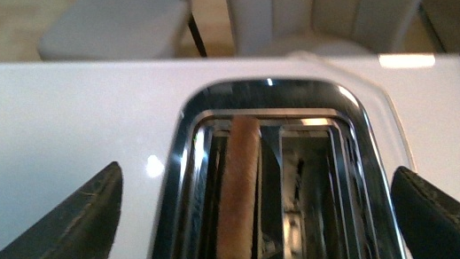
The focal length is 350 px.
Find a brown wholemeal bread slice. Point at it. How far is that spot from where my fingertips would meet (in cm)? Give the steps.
Where the fingertips would meet: at (255, 177), depth ≈ 10.0 cm
Brown wholemeal bread slice: at (239, 201), depth ≈ 19.8 cm
Forward = object depth - fingertip depth = 19.8 - 10.0 = 9.8 cm
Right of the fingertips ≈ -0.1 cm
Down from the fingertips ≈ 3.6 cm
Distance = sqrt(forward^2 + right^2 + down^2) = sqrt(9.8^2 + (-0.1)^2 + 3.6^2) = 10.4 cm
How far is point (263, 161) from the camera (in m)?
0.249
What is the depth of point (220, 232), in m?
0.197
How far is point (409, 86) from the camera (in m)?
0.522
